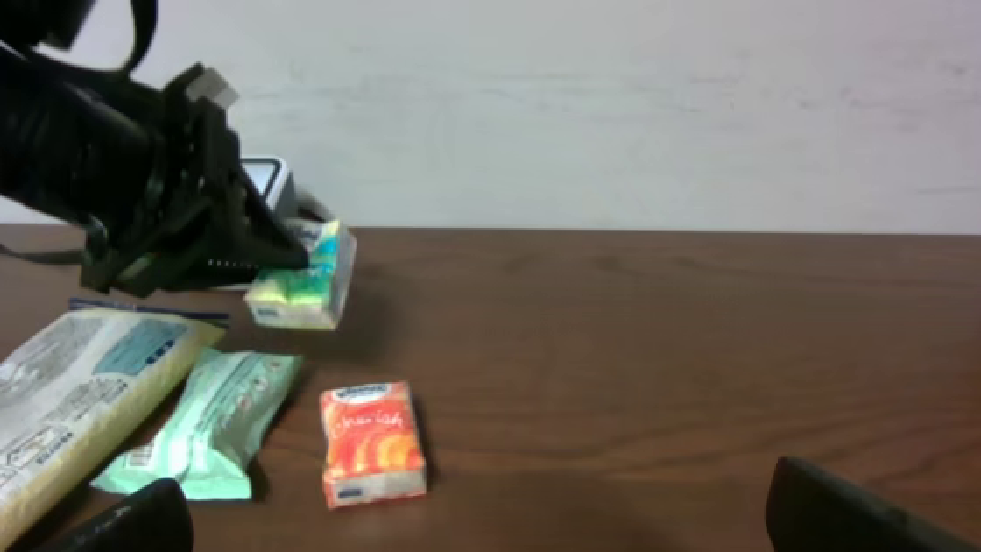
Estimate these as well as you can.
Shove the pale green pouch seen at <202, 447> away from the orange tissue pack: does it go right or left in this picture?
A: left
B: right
A: left
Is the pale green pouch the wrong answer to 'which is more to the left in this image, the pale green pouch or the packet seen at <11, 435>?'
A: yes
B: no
A: yes
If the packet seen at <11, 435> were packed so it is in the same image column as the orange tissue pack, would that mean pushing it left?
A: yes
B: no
B: no
